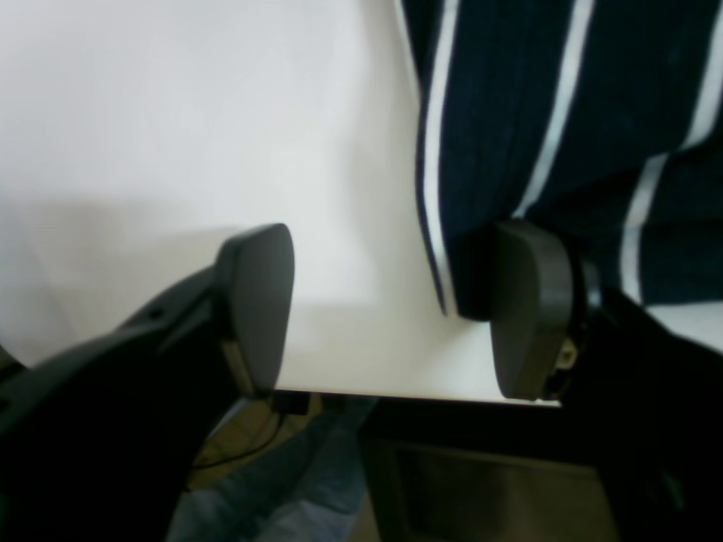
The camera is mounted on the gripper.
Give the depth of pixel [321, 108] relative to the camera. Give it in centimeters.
Approximately 11.8 centimeters.
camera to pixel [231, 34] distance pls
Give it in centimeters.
The camera is 12.1 centimeters from pixel [231, 34].
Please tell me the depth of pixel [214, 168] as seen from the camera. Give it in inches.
It's roughly 5.6 inches from the lens.
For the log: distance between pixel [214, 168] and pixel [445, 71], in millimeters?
I get 82 millimeters.
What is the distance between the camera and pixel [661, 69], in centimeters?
Its depth is about 9.2 centimeters.
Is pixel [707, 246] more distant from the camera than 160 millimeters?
no
